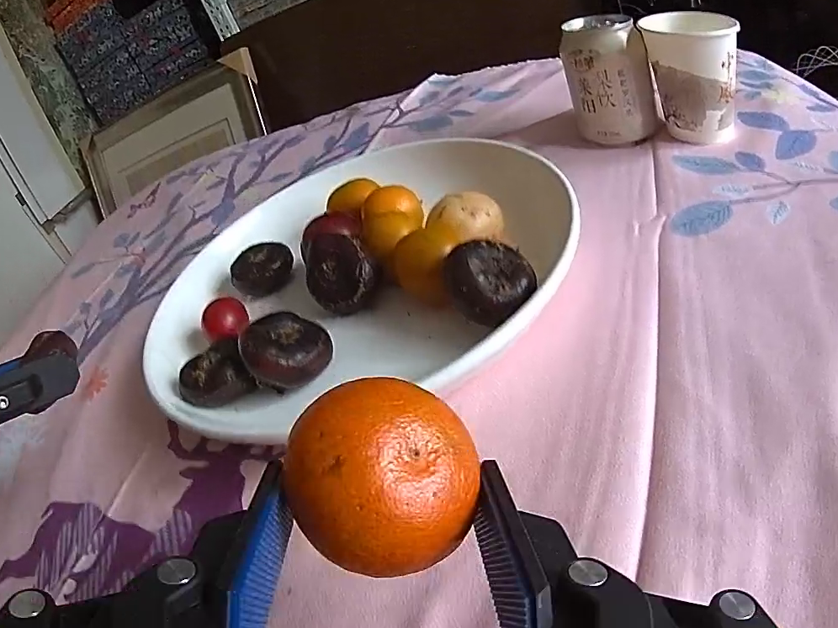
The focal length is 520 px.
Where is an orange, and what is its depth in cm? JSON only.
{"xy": [379, 462], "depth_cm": 10.1}
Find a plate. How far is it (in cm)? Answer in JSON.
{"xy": [397, 337], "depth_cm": 25.5}
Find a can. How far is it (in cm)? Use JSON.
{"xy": [602, 53], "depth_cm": 28.5}
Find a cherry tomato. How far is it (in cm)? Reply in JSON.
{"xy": [224, 319], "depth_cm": 28.0}
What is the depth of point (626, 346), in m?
0.205
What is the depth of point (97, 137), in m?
1.314
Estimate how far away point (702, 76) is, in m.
0.253
